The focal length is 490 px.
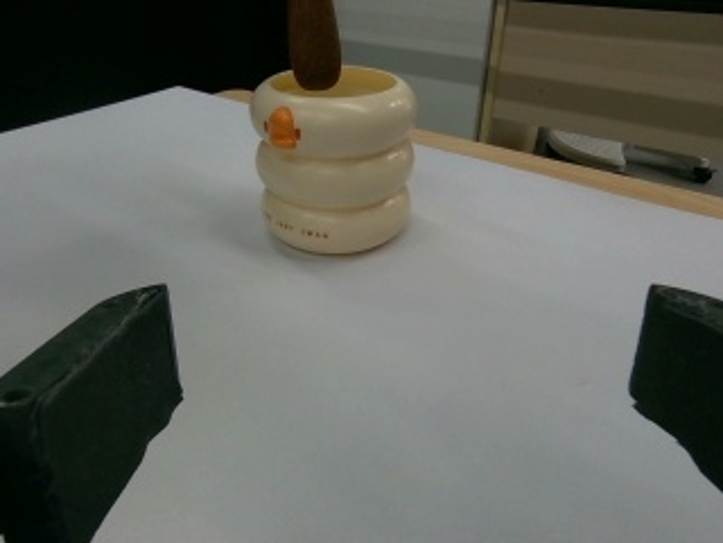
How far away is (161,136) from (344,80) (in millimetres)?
267

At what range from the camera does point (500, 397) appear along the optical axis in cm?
22.3

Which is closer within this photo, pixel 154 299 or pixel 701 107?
pixel 154 299

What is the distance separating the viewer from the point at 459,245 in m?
0.331

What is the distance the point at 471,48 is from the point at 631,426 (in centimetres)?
142.0

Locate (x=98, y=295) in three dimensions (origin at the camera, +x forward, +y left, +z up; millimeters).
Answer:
(284, 153, -14)

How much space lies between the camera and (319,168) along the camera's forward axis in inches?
11.14

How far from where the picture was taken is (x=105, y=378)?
0.227ft

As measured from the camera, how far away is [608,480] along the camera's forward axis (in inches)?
7.43

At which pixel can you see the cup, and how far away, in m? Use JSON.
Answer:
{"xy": [333, 170], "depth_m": 0.283}

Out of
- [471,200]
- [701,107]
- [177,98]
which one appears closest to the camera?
[471,200]

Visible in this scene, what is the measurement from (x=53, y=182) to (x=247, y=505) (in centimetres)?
36.1

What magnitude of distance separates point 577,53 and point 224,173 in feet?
3.977

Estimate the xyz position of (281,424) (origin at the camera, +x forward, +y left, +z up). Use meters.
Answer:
(0.210, 0.034, -0.065)

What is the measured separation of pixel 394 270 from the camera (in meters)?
0.307

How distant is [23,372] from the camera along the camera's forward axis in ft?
0.204

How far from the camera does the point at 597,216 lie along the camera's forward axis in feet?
1.204

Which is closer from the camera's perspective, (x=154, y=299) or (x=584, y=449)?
(x=154, y=299)
